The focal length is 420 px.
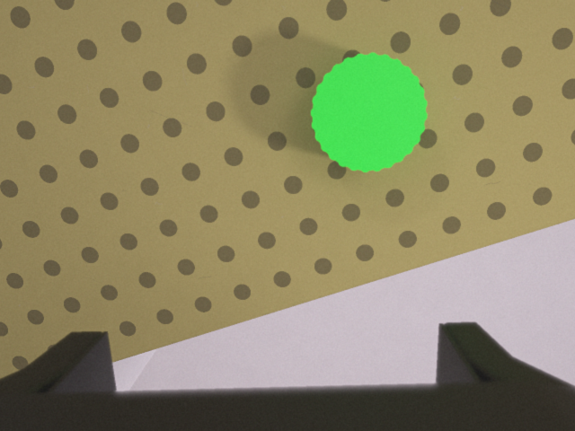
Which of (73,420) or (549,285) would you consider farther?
(549,285)

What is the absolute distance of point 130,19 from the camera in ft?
0.725

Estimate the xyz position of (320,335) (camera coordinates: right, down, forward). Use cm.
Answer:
(8.4, 30.7, 106.6)

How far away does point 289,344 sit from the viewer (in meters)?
1.079

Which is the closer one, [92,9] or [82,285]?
[92,9]

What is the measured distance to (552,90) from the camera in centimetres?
21.3

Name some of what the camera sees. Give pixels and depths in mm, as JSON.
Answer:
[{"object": "cap", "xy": [368, 112], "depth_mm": 195}]

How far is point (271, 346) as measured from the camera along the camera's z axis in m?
1.085

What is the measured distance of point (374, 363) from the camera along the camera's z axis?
107.6 cm

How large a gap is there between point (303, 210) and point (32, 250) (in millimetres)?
165

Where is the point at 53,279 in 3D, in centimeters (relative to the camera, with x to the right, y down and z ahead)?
(-14.3, 3.9, 26.3)

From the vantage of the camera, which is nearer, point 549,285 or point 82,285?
point 82,285

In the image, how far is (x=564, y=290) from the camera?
3.235ft

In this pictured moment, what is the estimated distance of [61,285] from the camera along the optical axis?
264 mm

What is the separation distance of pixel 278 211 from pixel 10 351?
199 mm

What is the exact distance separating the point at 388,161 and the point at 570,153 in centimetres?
10.7

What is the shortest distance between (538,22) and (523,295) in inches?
37.73

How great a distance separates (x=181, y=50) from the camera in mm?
223
